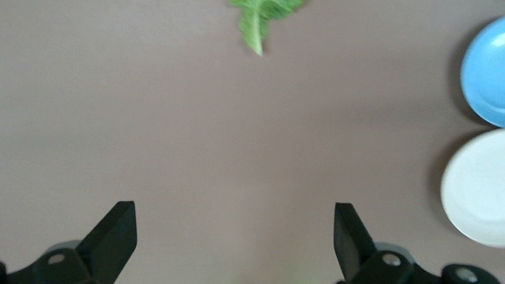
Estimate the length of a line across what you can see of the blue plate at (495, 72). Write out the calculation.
Actual span ≈ 18.1 cm
Opposite edges: (496, 21), (496, 125)
Apparent span = 125 - 21 = 104 px
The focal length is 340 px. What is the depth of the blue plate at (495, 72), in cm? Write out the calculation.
Depth = focal length * actual span / apparent span = 340 * 18.1 / 104 = 59.2 cm
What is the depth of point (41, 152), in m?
0.679
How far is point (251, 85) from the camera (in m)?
0.625
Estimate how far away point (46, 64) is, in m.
0.644
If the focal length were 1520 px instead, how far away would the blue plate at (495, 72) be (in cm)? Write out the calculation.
Depth = focal length * actual span / apparent span = 1520 * 18.1 / 104 = 264.5 cm
